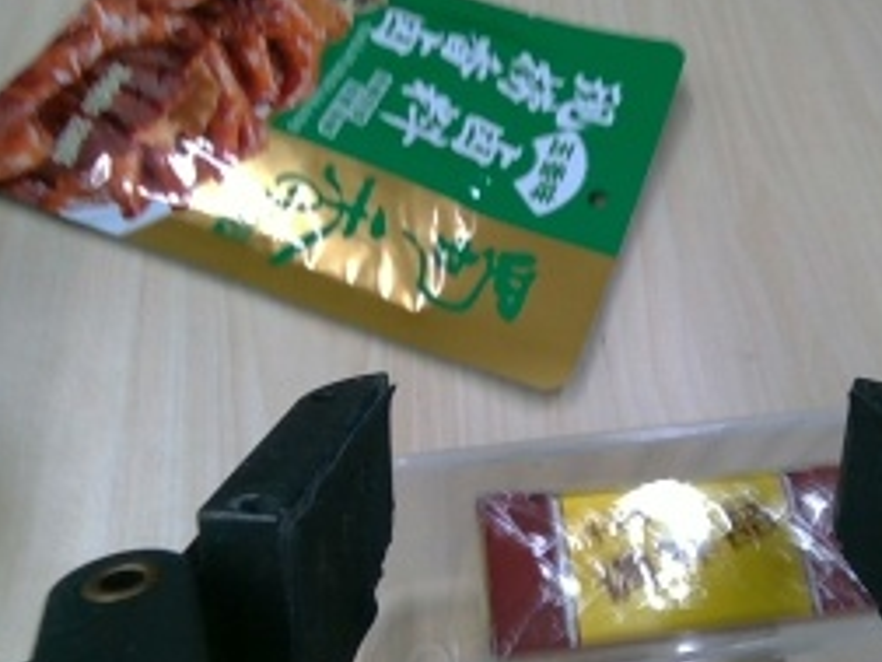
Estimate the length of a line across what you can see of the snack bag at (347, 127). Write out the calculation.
Real span ≈ 22.5 cm
Edge pixels: (67, 29), (628, 225)
Span in the image = √((628 − 67)² + (225 − 29)²) = 594 px
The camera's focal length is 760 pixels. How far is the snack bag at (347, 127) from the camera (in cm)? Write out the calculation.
Depth = focal length × real span / span in the image = 760 × 22.5 / 594 = 28.8 cm
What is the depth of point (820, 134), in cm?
32.8
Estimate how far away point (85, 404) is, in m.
0.23
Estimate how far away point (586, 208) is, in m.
0.28
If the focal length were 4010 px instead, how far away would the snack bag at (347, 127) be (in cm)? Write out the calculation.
Depth = focal length × real span / span in the image = 4010 × 22.5 / 594 = 151.9 cm
